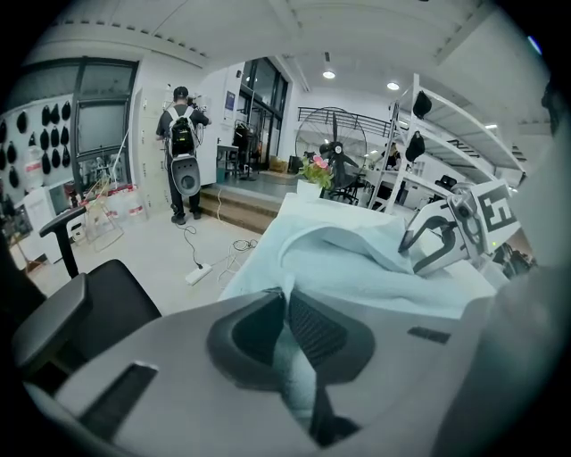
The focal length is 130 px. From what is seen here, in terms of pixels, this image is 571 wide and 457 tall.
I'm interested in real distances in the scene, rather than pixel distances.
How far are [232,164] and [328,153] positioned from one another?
9.926 ft

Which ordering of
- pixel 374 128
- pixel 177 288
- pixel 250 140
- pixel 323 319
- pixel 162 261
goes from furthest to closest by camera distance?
pixel 374 128 → pixel 250 140 → pixel 162 261 → pixel 177 288 → pixel 323 319

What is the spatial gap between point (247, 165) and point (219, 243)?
10.100 ft

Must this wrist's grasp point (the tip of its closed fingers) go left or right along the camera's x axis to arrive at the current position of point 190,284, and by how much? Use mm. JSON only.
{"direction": "left", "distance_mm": 712}

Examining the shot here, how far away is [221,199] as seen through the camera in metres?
2.03

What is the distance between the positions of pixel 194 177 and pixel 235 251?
1.00 metres

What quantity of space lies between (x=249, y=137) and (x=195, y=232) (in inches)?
111.56

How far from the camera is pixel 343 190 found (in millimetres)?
2690

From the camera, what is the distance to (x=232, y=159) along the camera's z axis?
10.294 ft

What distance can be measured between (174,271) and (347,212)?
128.5 centimetres

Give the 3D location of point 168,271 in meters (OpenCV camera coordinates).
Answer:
(-0.965, 0.384, 0.877)

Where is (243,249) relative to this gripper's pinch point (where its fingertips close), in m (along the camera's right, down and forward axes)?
(-0.426, 0.187, 1.197)

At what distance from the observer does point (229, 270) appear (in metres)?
1.04

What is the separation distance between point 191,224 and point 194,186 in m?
0.49

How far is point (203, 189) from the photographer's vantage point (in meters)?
2.23

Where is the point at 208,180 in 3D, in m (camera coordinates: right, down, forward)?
(-1.471, -0.864, 2.324)

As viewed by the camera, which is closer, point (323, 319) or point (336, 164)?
point (323, 319)

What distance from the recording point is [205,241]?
4.287 ft

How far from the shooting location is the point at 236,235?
4.939 ft

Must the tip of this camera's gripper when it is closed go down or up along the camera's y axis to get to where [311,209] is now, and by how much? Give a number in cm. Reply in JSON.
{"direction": "up", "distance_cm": 10.2}

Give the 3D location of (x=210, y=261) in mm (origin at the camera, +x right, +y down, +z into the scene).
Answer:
(-662, 316, 1087)

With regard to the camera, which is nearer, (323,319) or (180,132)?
(323,319)

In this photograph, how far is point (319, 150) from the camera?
1.17m

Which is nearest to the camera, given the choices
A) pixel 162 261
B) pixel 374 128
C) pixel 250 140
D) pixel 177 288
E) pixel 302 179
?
pixel 302 179

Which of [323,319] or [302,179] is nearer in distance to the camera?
[323,319]

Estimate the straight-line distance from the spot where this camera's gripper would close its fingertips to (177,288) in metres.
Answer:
1.11

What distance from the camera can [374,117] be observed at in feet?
14.92
